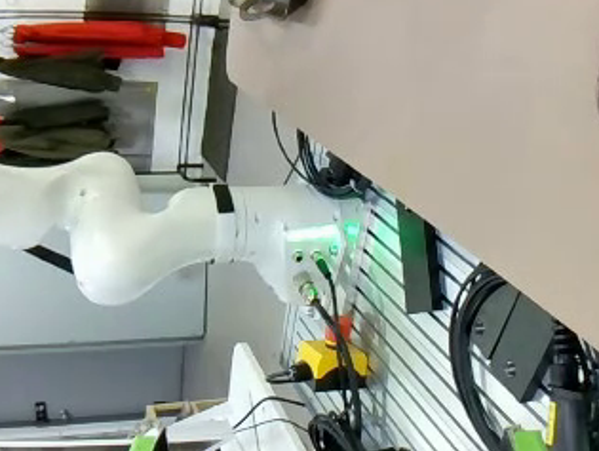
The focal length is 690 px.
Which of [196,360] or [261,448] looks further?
[196,360]

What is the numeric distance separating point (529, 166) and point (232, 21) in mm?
752

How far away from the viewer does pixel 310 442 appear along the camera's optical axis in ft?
3.447

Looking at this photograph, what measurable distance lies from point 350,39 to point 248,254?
43.8 cm

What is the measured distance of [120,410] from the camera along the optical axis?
186.43 inches

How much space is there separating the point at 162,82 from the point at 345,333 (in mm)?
3341

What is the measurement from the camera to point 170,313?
4524 mm

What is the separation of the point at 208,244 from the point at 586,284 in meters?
0.685

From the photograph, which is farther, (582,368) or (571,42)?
(582,368)

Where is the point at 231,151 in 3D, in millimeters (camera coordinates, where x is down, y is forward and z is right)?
(-458, 4222, -422)

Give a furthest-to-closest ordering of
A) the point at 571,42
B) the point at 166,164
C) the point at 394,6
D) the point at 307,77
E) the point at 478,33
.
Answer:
the point at 166,164, the point at 307,77, the point at 394,6, the point at 478,33, the point at 571,42

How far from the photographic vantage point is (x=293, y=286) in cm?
102.6

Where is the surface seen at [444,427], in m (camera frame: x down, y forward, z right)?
(0.244, 0.799, 0.175)

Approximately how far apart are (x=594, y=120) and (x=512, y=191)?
9.0 cm

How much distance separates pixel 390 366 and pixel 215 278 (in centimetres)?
336.6

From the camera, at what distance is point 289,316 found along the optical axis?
1.075 m

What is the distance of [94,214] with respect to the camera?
920 millimetres

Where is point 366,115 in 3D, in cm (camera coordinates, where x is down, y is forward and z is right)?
(-10.7, 65.8, 6.4)

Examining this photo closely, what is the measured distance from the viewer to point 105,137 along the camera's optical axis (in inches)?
157.78

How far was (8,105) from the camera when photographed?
12.337 ft

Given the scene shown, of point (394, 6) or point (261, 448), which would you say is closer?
point (394, 6)

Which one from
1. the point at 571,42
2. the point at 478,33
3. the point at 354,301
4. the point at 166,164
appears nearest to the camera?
the point at 571,42

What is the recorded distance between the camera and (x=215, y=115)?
419.1 centimetres
